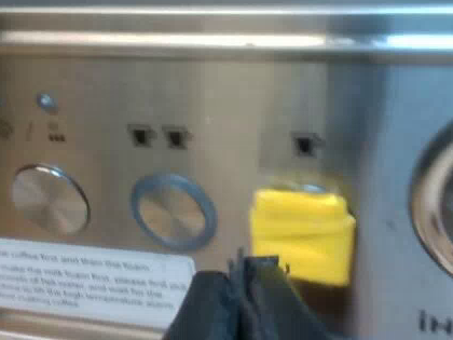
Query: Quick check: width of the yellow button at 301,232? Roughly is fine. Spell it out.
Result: twenty-one millimetres
